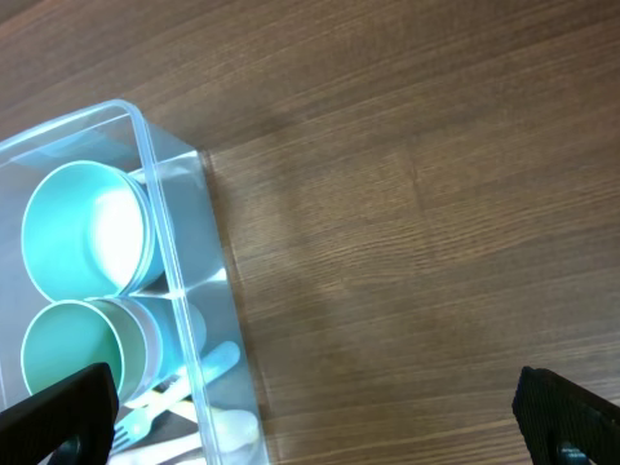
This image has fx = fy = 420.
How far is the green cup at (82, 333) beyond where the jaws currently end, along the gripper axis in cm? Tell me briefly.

I'd say 15.8 cm.

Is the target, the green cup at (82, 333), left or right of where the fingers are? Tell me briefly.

Going by the photo, left.

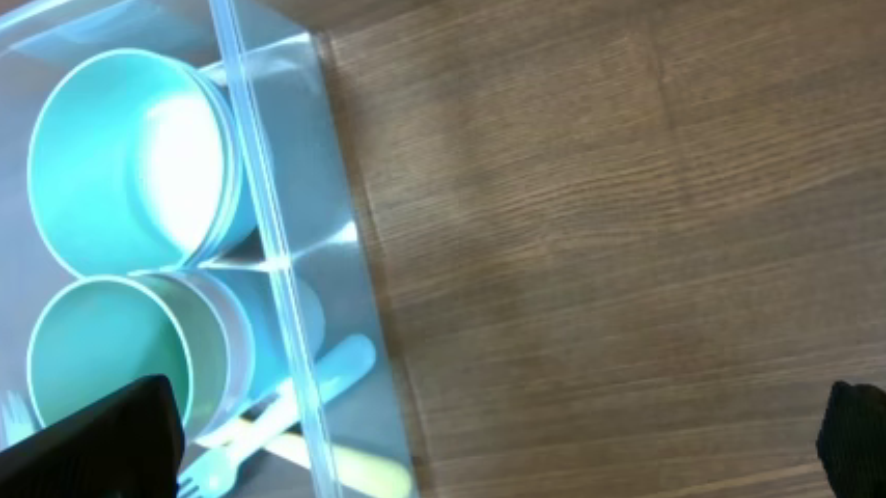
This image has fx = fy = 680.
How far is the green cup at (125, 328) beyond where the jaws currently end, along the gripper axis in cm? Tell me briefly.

I'd say 15.8 cm.

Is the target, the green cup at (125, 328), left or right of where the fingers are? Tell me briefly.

Going by the photo, left.

